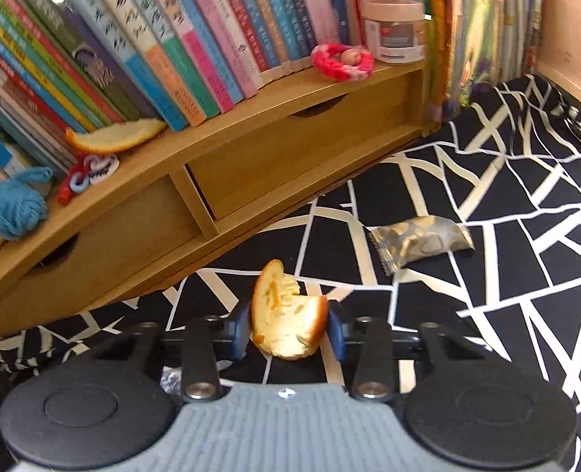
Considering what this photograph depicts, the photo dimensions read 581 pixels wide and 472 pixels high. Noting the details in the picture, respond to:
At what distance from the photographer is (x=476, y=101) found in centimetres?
24.3

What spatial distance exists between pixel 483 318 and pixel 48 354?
0.332 meters

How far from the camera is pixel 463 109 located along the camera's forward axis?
242mm

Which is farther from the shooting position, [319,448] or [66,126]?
[66,126]

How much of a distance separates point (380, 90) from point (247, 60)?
0.121 m

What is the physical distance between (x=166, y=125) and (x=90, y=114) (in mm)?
67

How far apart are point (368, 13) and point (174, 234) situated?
0.238 metres

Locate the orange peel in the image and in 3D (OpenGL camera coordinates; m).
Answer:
[287, 319], at (-0.001, -0.035, -0.120)

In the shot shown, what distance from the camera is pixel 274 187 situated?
244 mm

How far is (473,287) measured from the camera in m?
0.166

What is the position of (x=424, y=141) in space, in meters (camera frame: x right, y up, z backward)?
(0.122, 0.086, -0.239)

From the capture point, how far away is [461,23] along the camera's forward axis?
179 mm

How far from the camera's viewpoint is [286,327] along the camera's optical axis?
11.8 cm

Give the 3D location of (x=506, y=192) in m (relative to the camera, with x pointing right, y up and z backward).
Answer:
(0.190, 0.038, -0.207)

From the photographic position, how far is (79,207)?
15.8cm

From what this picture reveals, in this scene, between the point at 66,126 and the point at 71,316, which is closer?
the point at 66,126

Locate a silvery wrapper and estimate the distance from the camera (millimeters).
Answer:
(422, 243), 178 millimeters

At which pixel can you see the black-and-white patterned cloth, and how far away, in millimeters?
(529, 220), 185 millimeters

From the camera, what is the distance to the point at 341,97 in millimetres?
221

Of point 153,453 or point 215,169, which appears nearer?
point 153,453
